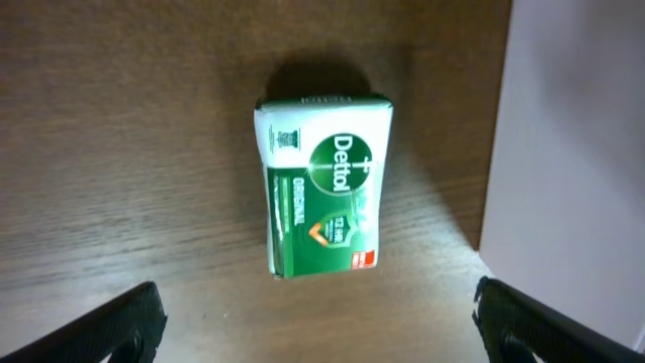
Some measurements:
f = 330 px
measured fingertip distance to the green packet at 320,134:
2.5 in
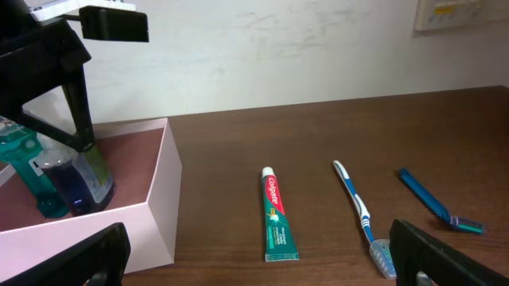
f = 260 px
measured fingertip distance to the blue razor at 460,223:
11.4 in
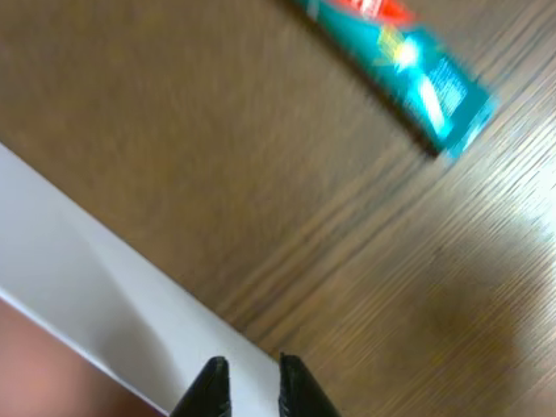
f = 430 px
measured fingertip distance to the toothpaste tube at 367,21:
5.4 in
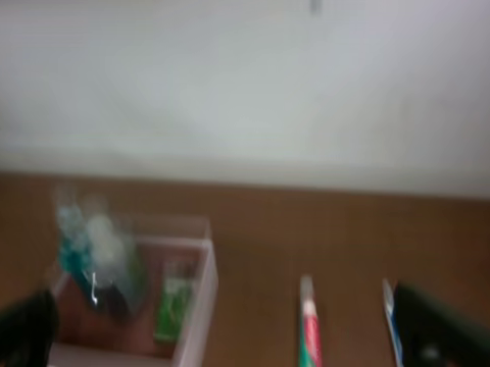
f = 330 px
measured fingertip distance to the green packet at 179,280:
16.4 in
